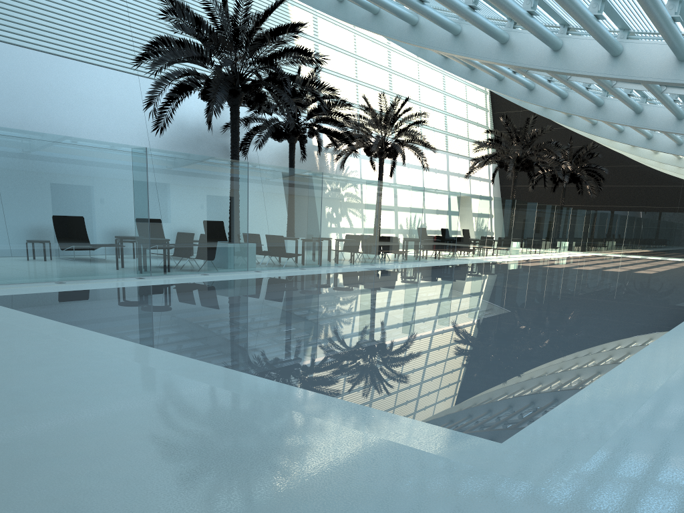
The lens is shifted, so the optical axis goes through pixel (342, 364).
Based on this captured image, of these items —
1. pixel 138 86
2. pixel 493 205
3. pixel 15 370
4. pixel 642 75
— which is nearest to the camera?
pixel 15 370

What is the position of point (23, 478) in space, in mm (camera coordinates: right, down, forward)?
(-1654, 590, 3020)

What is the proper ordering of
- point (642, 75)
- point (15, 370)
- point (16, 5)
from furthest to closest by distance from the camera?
point (16, 5)
point (642, 75)
point (15, 370)

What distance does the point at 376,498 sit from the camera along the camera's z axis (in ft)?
9.76

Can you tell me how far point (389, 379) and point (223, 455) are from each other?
2.34 m

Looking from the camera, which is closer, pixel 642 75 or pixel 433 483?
pixel 433 483

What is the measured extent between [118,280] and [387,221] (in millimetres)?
10163

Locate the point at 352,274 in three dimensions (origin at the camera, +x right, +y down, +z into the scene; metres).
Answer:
(0.28, -2.42, 15.63)

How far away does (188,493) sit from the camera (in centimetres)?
294

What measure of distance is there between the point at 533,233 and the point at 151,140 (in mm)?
19243

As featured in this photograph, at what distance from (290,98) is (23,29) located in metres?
8.79

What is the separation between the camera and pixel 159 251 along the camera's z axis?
12.7 metres

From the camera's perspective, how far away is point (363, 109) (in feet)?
85.3

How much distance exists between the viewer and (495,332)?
807 cm

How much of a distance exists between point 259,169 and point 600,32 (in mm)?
8566

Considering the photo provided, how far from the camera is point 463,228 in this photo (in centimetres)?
2366

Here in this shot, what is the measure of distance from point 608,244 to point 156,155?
106ft

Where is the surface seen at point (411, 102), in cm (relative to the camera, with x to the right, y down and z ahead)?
(391, -1471, 3266)

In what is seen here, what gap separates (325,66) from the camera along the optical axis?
26.8 meters

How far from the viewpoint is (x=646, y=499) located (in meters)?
3.10

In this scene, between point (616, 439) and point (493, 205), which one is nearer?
point (616, 439)

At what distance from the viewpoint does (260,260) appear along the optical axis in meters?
15.1

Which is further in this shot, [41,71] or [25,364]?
[41,71]
